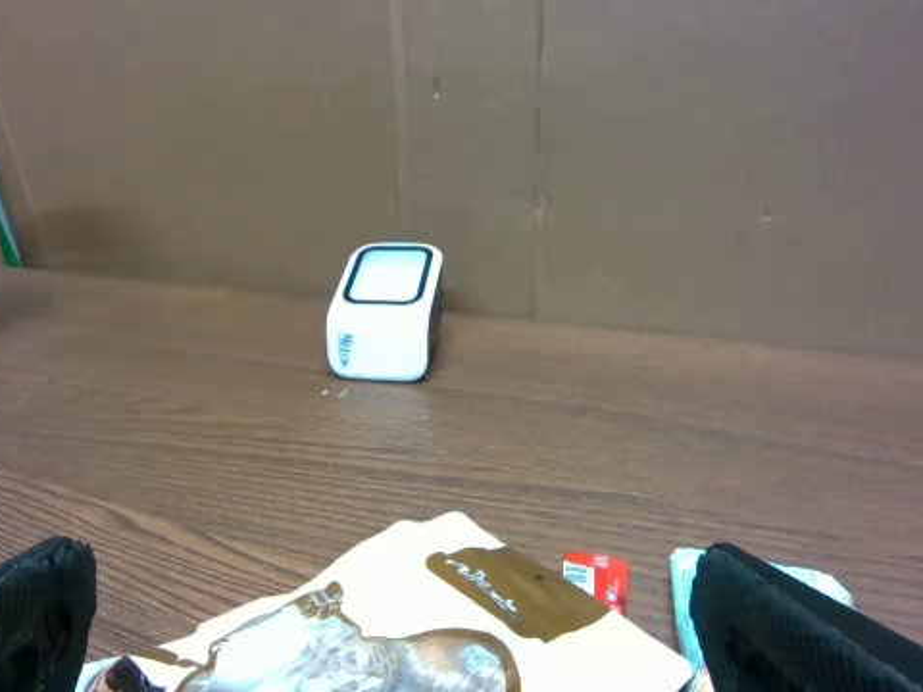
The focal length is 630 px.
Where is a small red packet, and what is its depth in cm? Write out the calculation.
Pixel: (597, 573)
Opposite edges: (566, 554), (627, 590)
Apparent size = sqrt((627 - 566)^2 + (590 - 554)^2) = 71 px
True size: about 3.5 cm
Distance = focal length * true size / apparent size = 630 * 3.5 / 71 = 31.1 cm
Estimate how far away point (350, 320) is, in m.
0.54
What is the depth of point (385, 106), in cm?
62.6
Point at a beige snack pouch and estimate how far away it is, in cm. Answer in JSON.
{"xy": [433, 612], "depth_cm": 28.4}
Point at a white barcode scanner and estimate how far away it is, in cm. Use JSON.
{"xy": [383, 323], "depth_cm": 52.6}
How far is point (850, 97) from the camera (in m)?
0.46
